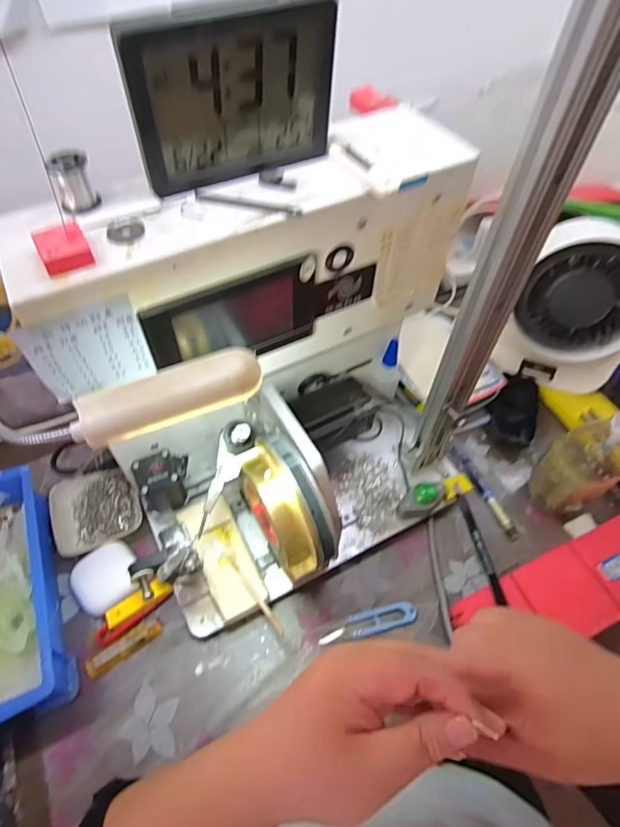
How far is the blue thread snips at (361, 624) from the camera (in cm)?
48.6
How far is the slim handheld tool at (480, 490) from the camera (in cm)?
57.1
